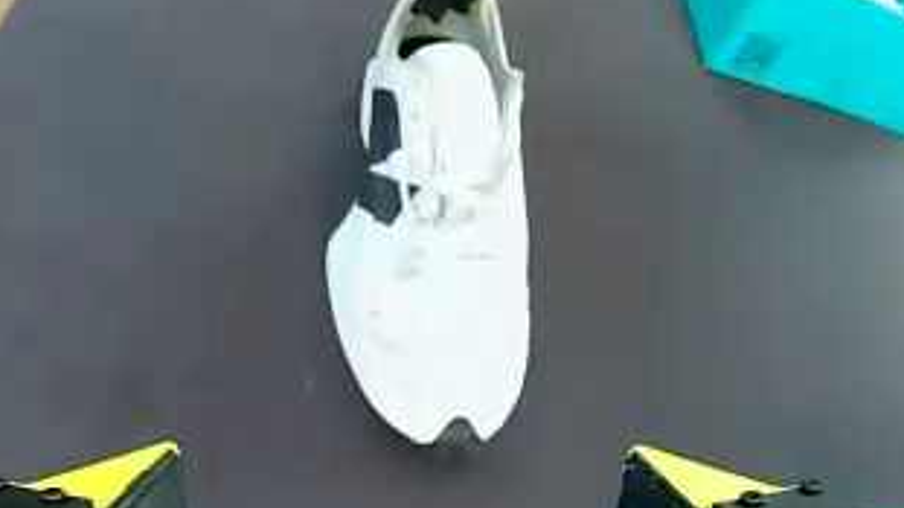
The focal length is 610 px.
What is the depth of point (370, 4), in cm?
48.4
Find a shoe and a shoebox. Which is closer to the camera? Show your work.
Shoe: pixel (431, 248), depth ≈ 30.6 cm
Shoebox: pixel (774, 27), depth ≈ 43.0 cm
Compare the depths: 30.6 < 43.0
Answer: shoe
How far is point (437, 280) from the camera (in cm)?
30.1
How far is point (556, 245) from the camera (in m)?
0.397
